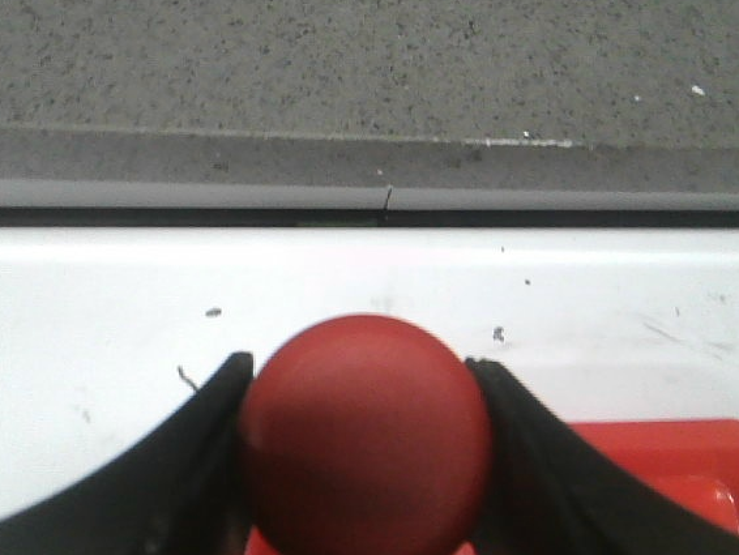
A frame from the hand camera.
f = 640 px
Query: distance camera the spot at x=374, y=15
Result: 285 millimeters
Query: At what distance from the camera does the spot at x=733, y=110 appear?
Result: 291 millimeters
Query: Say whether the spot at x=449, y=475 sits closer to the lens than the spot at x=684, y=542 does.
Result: No
